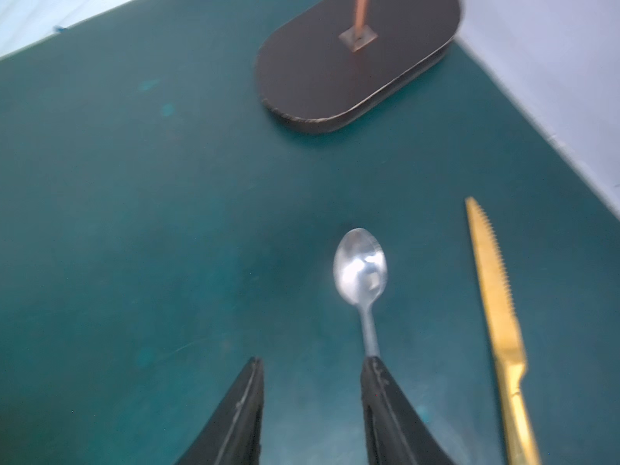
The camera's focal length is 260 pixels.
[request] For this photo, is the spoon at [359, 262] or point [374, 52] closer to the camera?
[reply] the spoon at [359, 262]
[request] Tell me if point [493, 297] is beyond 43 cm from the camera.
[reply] no
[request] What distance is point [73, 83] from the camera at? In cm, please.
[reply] 29.8 cm
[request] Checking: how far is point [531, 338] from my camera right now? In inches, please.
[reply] 8.1 in
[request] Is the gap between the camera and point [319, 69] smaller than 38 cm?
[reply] yes
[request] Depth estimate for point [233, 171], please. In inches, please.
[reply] 10.1 in
